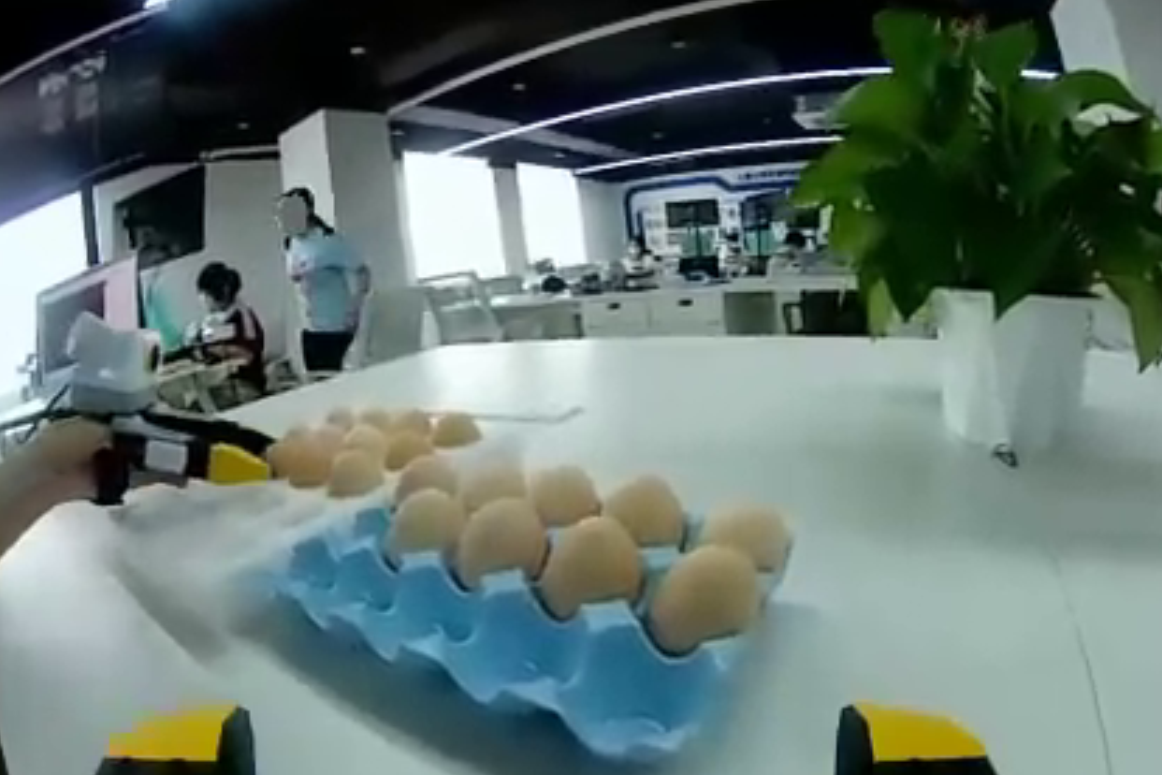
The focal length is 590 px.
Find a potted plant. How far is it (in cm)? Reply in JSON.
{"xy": [994, 192], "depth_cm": 29.3}
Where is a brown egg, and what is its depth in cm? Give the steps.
Pixel: (596, 560)
Edges: (541, 578), (639, 551)
Apparent span = sqrt((639 - 541)^2 + (578 - 551)^2) = 102 px
Physical span ≈ 4.0 cm
Distance = focal length * physical span / apparent span = 590 * 4.0 / 102 = 23.1 cm
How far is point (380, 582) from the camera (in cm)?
26.7
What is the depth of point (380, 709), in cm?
21.9
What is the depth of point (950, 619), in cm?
21.1
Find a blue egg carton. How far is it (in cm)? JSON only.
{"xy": [632, 700], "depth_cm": 18.9}
